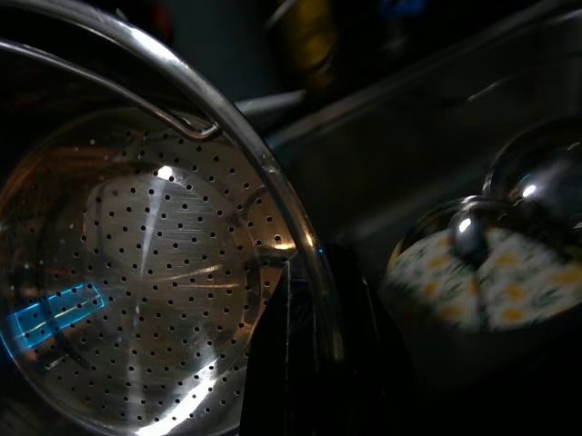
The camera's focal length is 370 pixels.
(1) Which one is less deep in the scene, the colander located at (137, 272) or the spot at (557, 303)?
A. the spot at (557, 303)
B. the colander located at (137, 272)
Solution: B. the colander located at (137, 272)
(2) Which is closer: the spot at (49, 314), the spot at (416, 84)?
A. the spot at (49, 314)
B. the spot at (416, 84)
Solution: A. the spot at (49, 314)
(3) In this picture, how far from the camera is the spot at (196, 308)?
A. 40.3 cm
B. 24.6 cm
C. 15.0 cm
Solution: C. 15.0 cm
(4) Work out how far the spot at (147, 202) is from the camera's viewpoint.
A. 14.5 cm
B. 9.8 cm
Solution: A. 14.5 cm
